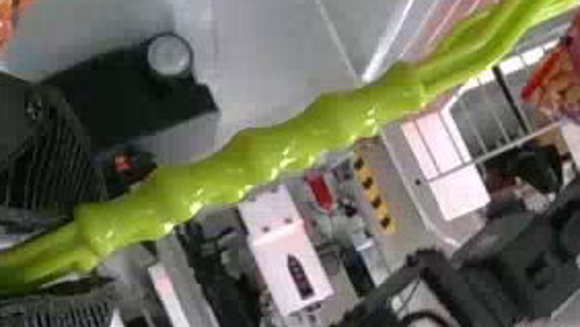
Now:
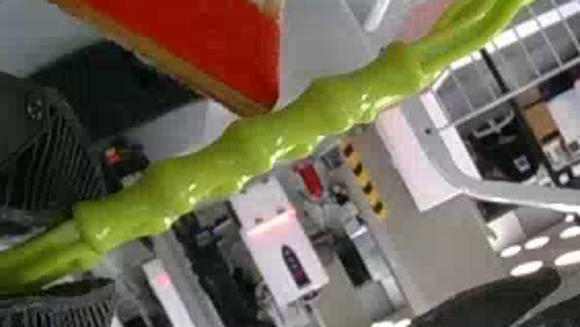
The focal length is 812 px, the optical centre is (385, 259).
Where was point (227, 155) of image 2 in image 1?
moved
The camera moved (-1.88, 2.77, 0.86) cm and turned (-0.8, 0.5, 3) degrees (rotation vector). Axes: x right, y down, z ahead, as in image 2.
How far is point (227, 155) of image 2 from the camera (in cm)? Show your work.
Same point in image 1: it moved, so can't triangulate
Depth ≈ 16.0 cm
